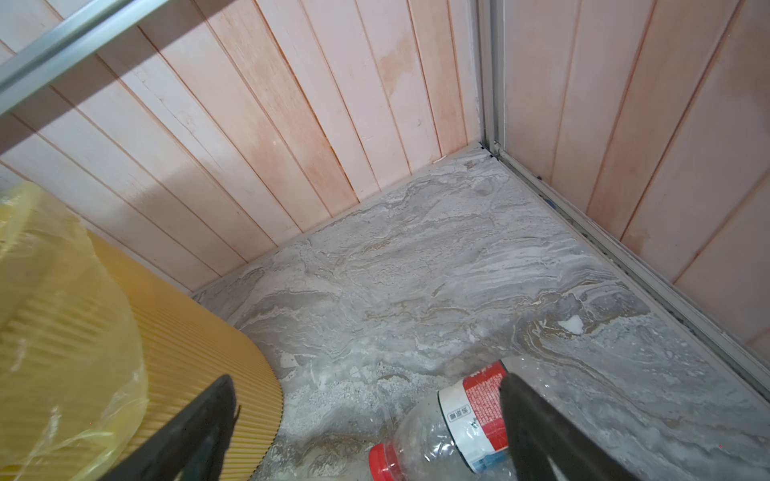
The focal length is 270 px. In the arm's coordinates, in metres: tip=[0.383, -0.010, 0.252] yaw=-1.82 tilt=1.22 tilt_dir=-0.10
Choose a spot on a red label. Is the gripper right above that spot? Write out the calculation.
Red label: pixel (454, 425)
Going straight down, the gripper lands at: (458, 450)
Gap right in the picture ≈ 0.000 m
Gap up in the picture ≈ 0.016 m
Picture right, in the arm's axes = (cos(yaw), sin(yaw)) = (cos(-1.82), sin(-1.82)) = (-0.247, -0.969)
Picture up, in the arm's axes = (-sin(yaw), cos(yaw)) = (0.969, -0.247)
Move = gap right * picture right + gap up * picture up = 0.000 * (-0.247, -0.969) + 0.016 * (0.969, -0.247) = (0.016, -0.004) m
Target = tip + move = (0.383, -0.010) + (0.016, -0.004) = (0.399, -0.014) m
Length of the move = sqrt(0.016^2 + (-0.004)^2) = 0.016 m
Lined up (within 0.02 m)? 0.016 < 0.02, so yes
